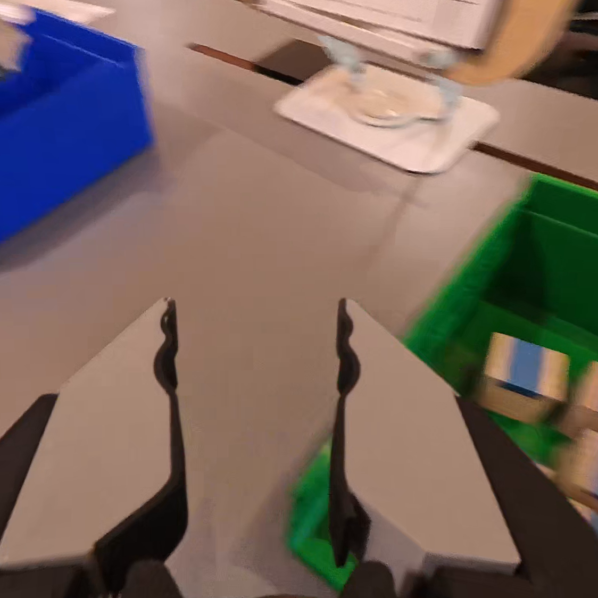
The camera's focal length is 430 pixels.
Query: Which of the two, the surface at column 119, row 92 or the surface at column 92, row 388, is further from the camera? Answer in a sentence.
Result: Out of the surface at column 119, row 92 and the surface at column 92, row 388, the one further from the camera is the surface at column 119, row 92.
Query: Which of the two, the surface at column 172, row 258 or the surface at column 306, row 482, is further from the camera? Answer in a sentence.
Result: Out of the surface at column 172, row 258 and the surface at column 306, row 482, the one further from the camera is the surface at column 172, row 258.
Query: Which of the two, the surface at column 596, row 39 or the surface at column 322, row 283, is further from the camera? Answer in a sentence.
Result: Out of the surface at column 596, row 39 and the surface at column 322, row 283, the one further from the camera is the surface at column 596, row 39.
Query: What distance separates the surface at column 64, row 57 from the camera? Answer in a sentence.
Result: From the lens, the surface at column 64, row 57 is about 54.4 centimetres away.
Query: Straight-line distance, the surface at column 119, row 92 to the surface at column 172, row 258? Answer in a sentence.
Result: A straight line from the surface at column 119, row 92 to the surface at column 172, row 258 would be 19.1 centimetres long.
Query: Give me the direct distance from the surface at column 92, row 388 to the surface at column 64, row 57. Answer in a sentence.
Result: The surface at column 92, row 388 and the surface at column 64, row 57 are 61.0 centimetres apart.
